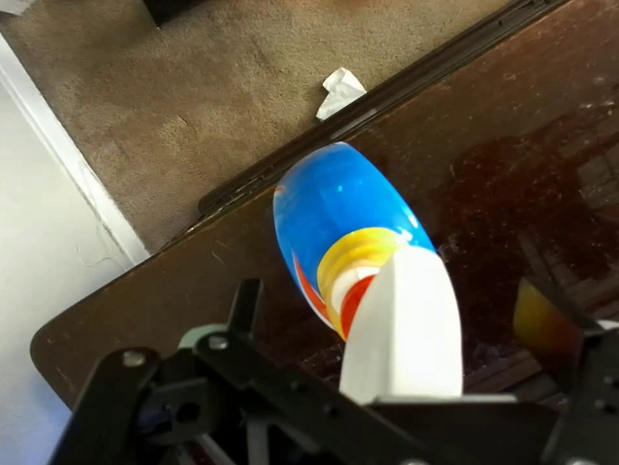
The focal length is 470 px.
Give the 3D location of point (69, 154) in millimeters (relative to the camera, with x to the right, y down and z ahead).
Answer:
(-572, -187, 1122)

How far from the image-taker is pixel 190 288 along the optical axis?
15.37 inches

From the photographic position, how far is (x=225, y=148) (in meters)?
1.152

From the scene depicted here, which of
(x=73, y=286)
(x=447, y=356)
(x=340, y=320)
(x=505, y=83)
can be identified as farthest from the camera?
(x=73, y=286)

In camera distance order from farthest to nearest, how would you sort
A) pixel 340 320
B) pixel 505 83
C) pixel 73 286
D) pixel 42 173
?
pixel 42 173, pixel 73 286, pixel 505 83, pixel 340 320

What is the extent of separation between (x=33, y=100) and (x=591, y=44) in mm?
1139

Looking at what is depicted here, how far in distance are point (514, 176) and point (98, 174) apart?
105.7 cm

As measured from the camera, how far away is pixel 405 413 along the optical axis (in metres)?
0.093

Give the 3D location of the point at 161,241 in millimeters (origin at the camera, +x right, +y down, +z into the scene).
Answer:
(-381, 23, 1211)

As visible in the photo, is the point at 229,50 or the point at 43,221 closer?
the point at 43,221

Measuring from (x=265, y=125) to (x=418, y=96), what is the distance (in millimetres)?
817

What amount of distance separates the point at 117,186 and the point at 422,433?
1.212 meters

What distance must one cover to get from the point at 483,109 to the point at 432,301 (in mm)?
271

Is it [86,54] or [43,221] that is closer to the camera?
[43,221]

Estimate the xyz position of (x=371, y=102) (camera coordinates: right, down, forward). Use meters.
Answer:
(0.130, -0.273, 0.995)

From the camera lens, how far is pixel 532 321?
0.490 ft

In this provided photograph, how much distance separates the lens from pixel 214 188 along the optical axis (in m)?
1.173

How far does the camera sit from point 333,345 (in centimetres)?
40.4

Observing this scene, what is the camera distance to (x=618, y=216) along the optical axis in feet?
0.913

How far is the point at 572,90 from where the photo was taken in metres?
0.357

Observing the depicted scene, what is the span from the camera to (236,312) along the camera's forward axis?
0.132m

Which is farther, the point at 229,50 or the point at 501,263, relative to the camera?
the point at 229,50

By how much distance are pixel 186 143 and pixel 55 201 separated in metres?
0.322
